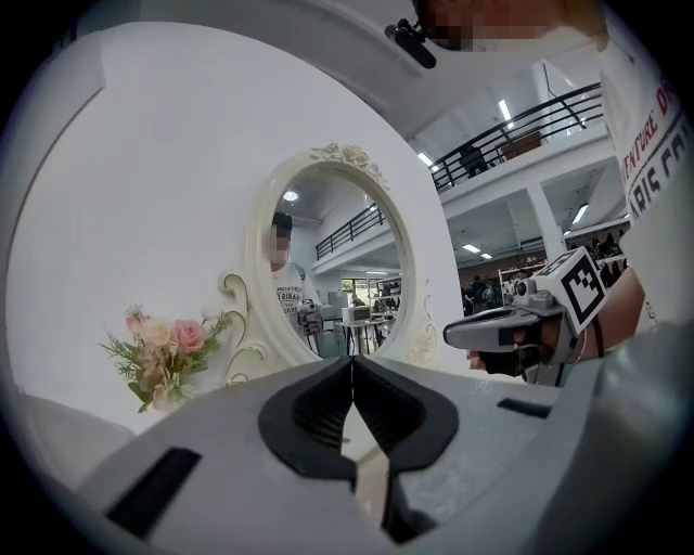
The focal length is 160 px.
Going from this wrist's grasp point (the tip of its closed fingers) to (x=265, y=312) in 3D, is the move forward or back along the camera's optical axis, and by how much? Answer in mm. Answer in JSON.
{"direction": "forward", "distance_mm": 158}

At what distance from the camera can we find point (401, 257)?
1.918 feet

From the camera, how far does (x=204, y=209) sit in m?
0.243

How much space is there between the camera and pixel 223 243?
10.16 inches

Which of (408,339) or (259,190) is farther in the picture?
(408,339)

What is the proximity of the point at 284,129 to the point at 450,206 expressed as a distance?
3142mm

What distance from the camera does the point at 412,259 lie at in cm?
56.1

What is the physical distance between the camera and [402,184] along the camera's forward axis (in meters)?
0.652

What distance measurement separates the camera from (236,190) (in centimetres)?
28.1

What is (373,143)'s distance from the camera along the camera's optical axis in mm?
596

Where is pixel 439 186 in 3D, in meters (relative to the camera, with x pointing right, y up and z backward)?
(1.861, 1.826, -2.846)

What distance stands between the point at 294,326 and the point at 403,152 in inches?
42.14

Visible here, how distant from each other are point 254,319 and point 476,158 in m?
3.935

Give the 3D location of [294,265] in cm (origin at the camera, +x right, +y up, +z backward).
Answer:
(-11.8, 2.5, -34.8)

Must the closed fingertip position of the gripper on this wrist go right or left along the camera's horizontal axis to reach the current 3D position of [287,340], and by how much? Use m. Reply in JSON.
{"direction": "left", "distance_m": 0.119}

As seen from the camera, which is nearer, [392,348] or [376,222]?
[392,348]

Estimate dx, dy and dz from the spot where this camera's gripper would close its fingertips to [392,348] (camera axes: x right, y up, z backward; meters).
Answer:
(0.121, -0.161, -0.344)

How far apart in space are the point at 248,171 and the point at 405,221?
20.20 inches

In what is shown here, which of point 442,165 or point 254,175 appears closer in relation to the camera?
point 254,175

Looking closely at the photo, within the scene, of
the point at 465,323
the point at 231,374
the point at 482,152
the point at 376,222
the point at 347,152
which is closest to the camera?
the point at 465,323

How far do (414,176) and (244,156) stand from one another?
83.8 centimetres

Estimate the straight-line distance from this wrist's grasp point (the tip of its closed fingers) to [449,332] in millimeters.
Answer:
126

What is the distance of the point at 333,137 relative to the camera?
0.450 meters

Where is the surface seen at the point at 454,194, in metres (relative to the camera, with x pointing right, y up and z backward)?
(1.884, 1.450, -2.424)

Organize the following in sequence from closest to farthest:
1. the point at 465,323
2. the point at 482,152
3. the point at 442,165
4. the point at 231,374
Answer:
the point at 465,323, the point at 231,374, the point at 482,152, the point at 442,165

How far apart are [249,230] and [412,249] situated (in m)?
0.506

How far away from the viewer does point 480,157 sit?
2.138 meters
